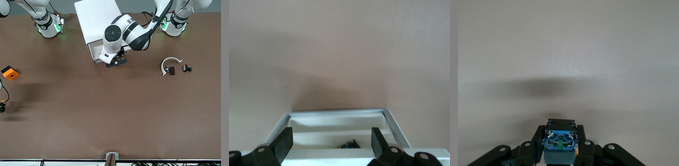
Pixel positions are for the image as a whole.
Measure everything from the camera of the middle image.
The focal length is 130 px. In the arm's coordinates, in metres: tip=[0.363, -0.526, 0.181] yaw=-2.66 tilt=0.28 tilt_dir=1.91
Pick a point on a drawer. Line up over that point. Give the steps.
Drawer: at (394, 124)
Spot straight below the gripper: (339, 82)
Gap right in the picture ≈ 0.126 m
Gap up in the picture ≈ -0.074 m
Picture right, in the arm's axes = (cos(yaw), sin(yaw)) = (cos(-2.66), sin(-2.66)) = (-0.886, -0.463)
Picture up, in the arm's axes = (-sin(yaw), cos(yaw)) = (0.463, -0.886)
Move = gap right × picture right + gap up × picture up = 0.126 × (-0.886, -0.463) + (-0.074) × (0.463, -0.886) = (-0.146, 0.007) m
Goal = tip + move = (0.363, -0.526) + (-0.146, 0.007) = (0.217, -0.519) m
Distance to move = √((-0.146)² + 0.007²) = 0.146 m
Already lined up (within 0.02 m)? 0.146 ≥ 0.02, so no
